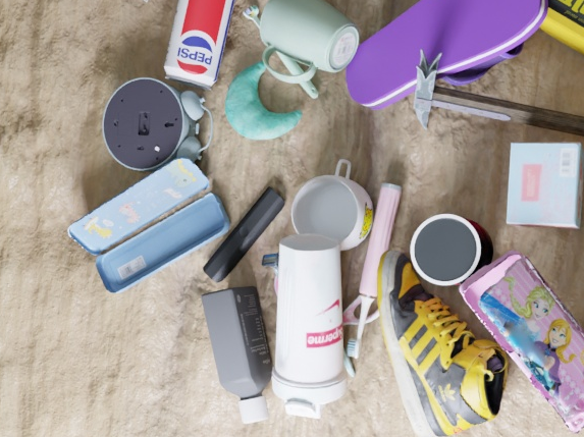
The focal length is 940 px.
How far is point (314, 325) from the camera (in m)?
1.09
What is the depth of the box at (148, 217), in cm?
126.9
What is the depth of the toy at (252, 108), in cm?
121.8
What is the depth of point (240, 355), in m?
1.19
